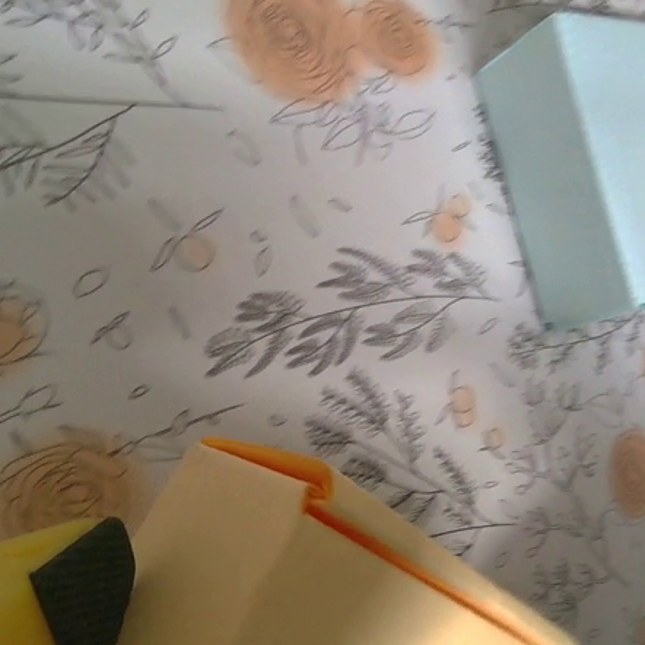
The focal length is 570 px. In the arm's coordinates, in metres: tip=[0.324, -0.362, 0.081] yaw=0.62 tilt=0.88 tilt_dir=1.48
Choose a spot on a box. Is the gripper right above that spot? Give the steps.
Box: at (339, 582)
Spot straight below the gripper: (396, 543)
Offset right in the picture ~ -0.012 m
Offset up in the picture ~ -0.004 m
Picture right, in the arm's axes = (cos(yaw), sin(yaw)) = (cos(0.62), sin(0.62)) = (0.814, 0.581)
Picture up, in the arm's axes = (-sin(yaw), cos(yaw)) = (-0.581, 0.814)
Move = offset right * picture right + offset up * picture up = -0.012 * (0.814, 0.581) + (-0.004) * (-0.581, 0.814) = (-0.007, -0.010) m
Target = tip + move = (0.324, -0.362) + (-0.007, -0.010) = (0.317, -0.372) m
Length of the move = sqrt((-0.007)**2 + (-0.010)**2) = 0.012 m
Lined up (within 0.02 m)? 0.012 < 0.02, so yes
